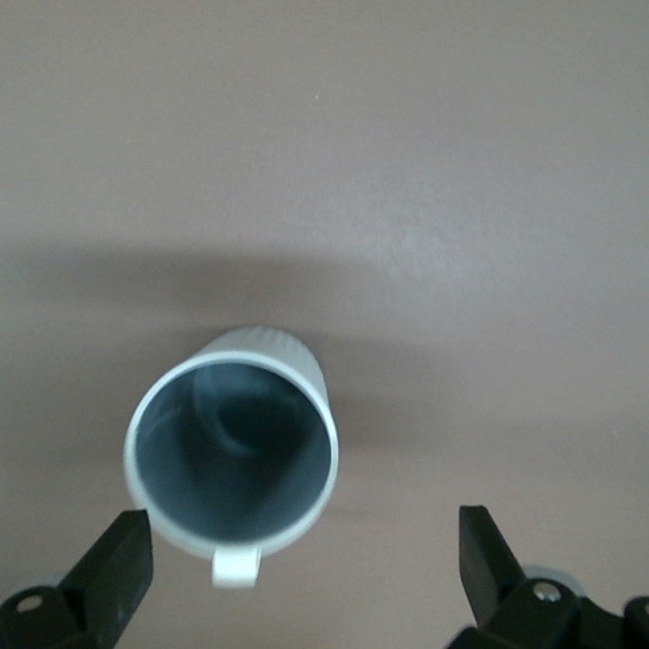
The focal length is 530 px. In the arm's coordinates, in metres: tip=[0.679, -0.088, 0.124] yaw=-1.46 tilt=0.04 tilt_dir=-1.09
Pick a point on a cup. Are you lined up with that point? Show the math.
Cup: at (230, 453)
Spot straight below the gripper: (309, 410)
Error right in the picture ≈ -0.045 m
Error up in the picture ≈ -0.023 m
Picture right, in the arm's axes = (cos(yaw), sin(yaw)) = (cos(-1.46), sin(-1.46)) = (0.111, -0.994)
Picture up, in the arm's axes = (-sin(yaw), cos(yaw)) = (0.994, 0.111)
Move = error right · picture right + error up · picture up = -0.045 · (0.111, -0.994) + (-0.023) · (0.994, 0.111) = (-0.028, 0.042) m
Target = tip + move = (0.679, -0.088) + (-0.028, 0.042) = (0.651, -0.046) m
Distance to move = √((-0.028)² + 0.042²) = 0.050 m
Lined up (within 0.02 m)? 0.050 ≥ 0.02, so no
